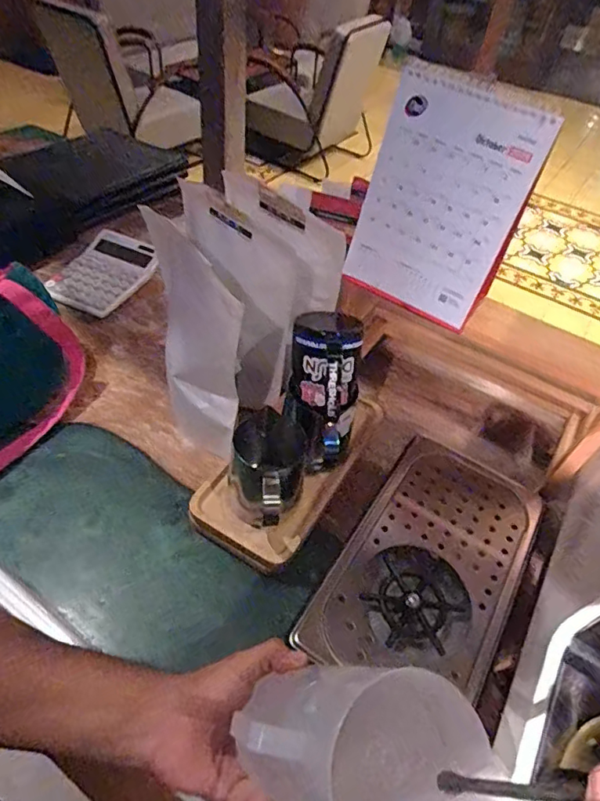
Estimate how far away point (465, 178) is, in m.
0.478
